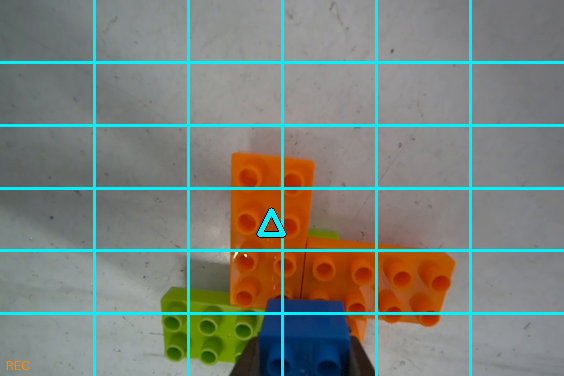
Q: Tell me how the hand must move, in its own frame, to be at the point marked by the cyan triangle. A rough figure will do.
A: 15 millimeters left, 42 millimeters up, 22 millimeters forward
